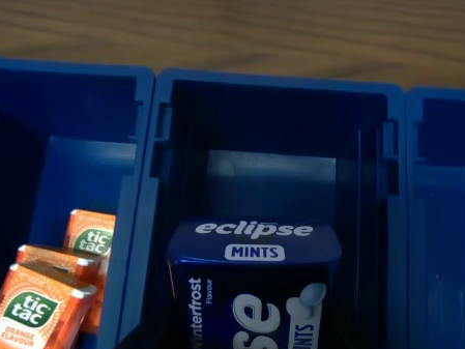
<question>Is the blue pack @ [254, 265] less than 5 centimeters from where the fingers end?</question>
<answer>yes</answer>
